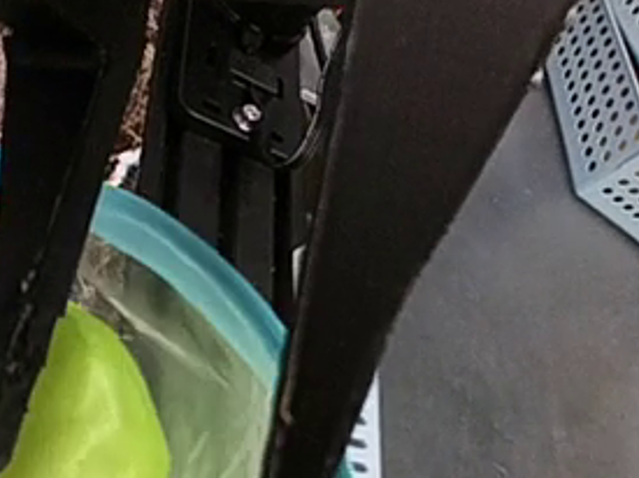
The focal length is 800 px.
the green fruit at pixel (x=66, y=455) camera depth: 13.5 centimetres
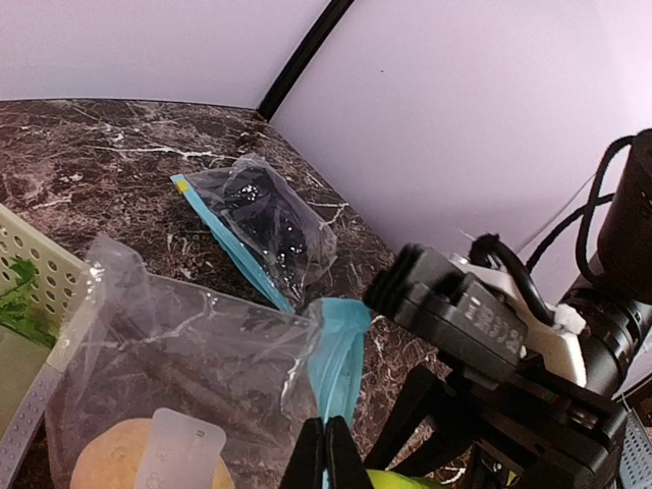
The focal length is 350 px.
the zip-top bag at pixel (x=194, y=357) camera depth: 26.1 centimetres
